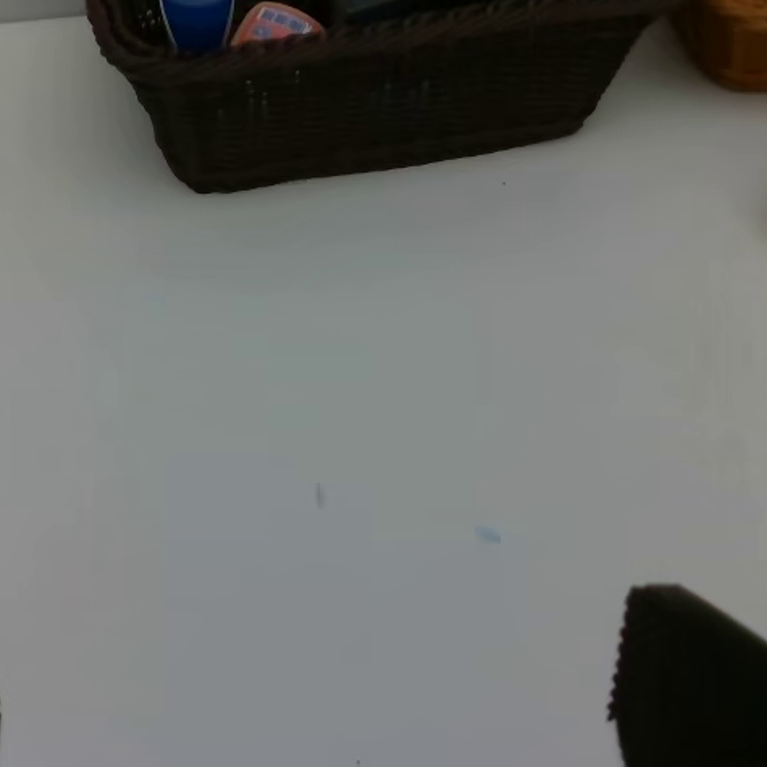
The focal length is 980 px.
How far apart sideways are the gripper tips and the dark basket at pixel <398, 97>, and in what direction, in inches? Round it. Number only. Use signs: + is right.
2
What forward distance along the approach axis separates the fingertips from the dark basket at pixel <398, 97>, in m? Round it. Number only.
0.38
